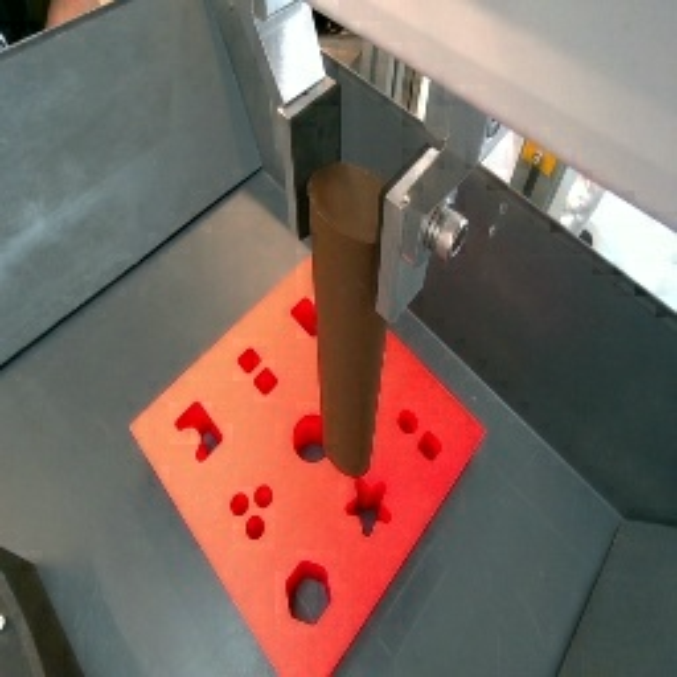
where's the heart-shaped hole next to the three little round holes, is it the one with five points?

no, that one's a star

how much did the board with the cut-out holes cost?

i can't tell its price from the photo.

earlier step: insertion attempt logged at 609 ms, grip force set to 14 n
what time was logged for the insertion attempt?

the insertion attempt was logged at 609 ms.

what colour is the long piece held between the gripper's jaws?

it's brown.

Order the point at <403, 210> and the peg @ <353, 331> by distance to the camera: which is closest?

That would be the point at <403, 210>.

